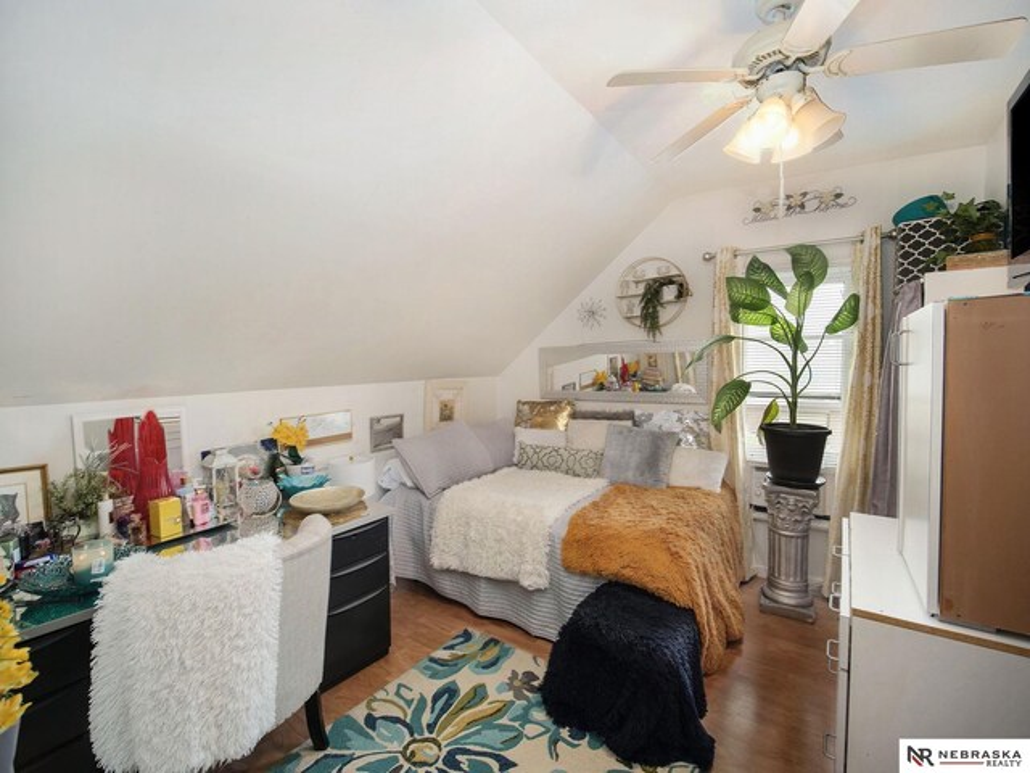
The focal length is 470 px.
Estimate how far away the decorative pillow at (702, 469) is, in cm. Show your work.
Opposite edges: (671, 465), (725, 472)
True size: about 34.2 cm
Apparent size = sqrt((725 - 671)^2 + (472 - 465)^2) = 54 px
Depth = focal length * true size / apparent size = 470 * 34.2 / 54 = 297.7 cm
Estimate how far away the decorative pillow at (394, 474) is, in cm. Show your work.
Opposite edges: (378, 483), (413, 483)
True size: about 23.1 cm
Apparent size = 413 - 378 = 35 px
Depth = focal length * true size / apparent size = 470 * 23.1 / 35 = 310.2 cm
